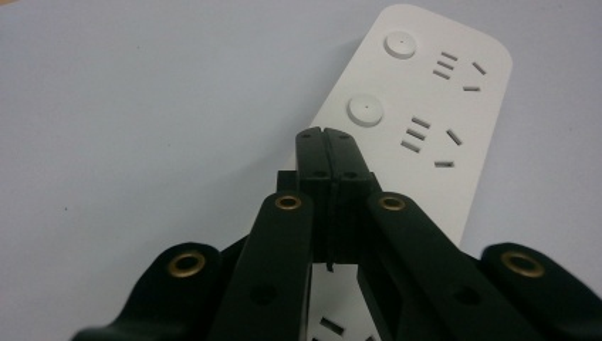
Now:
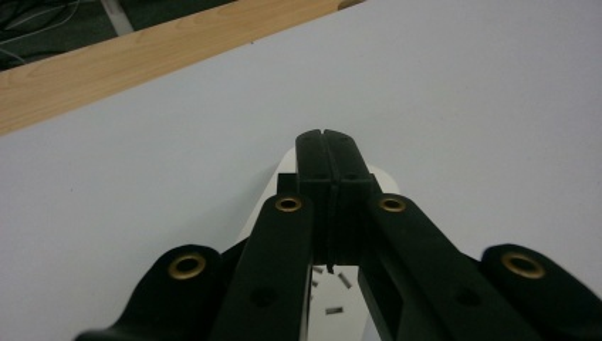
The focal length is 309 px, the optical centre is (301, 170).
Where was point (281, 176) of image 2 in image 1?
on the gripper
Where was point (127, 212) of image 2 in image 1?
[198, 74]
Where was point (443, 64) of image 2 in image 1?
out of view
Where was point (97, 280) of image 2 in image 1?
[173, 134]
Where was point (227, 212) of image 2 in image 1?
[305, 82]
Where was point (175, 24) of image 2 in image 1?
out of view
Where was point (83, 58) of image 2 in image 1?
out of view
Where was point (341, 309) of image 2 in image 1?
[449, 166]
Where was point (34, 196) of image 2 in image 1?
[101, 52]
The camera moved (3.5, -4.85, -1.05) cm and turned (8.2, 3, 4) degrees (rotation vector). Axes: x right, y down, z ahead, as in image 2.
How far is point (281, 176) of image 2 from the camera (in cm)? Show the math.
Match in image 1: it moves with the camera, so can't triangulate
Estimated depth ≈ 9.6 cm
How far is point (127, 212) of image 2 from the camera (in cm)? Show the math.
Match in image 1: (198, 74)
Lens distortion: small
Without the rotation = (198, 74) rotated by (-8.2, -3, -4) degrees = (178, 127)
Disparity in y = 127 - 212 = -85 px
Pixels from centre = 127 - 170 = -43 px
Depth = (focal length × move down - pixels from centre × move ahead) / disparity = (309 × (-4.85) - (-43) × (-1.05)) / (-85) = (-1498.65 - 45.15) / (-85) = -1543.8 / (-85) = 18.2 cm
